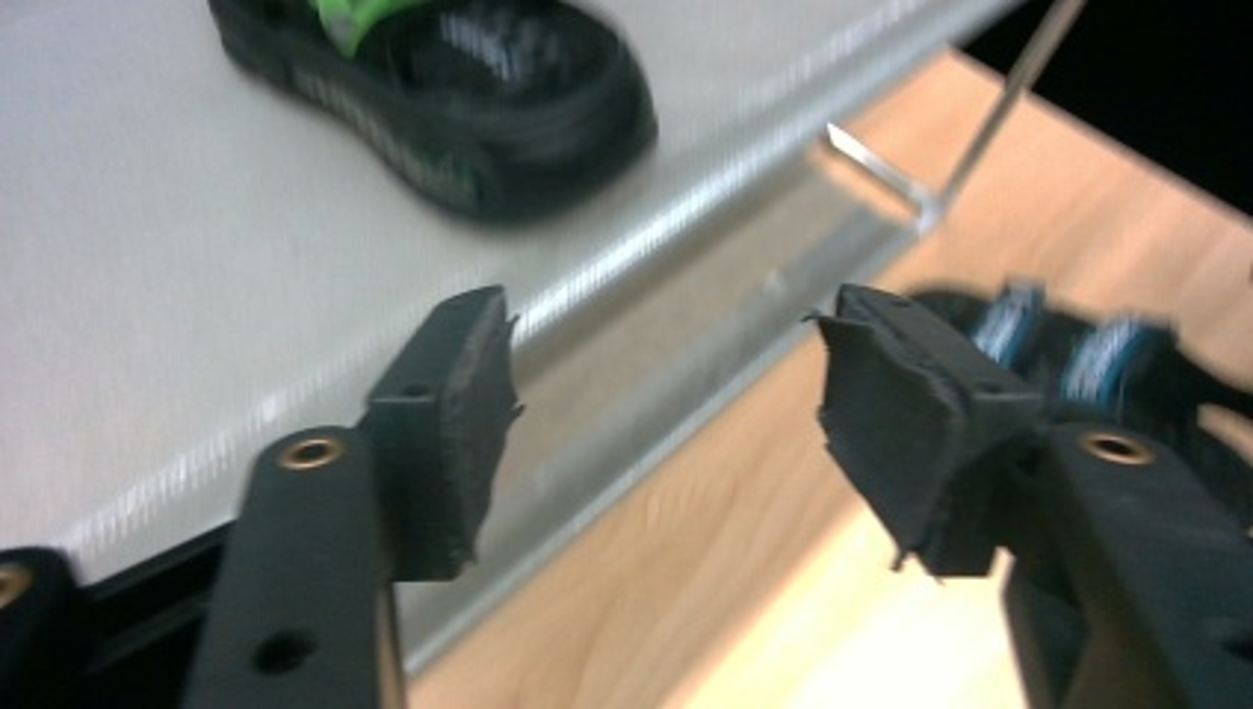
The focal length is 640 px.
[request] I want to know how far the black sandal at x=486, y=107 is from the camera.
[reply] approximately 15.8 centimetres
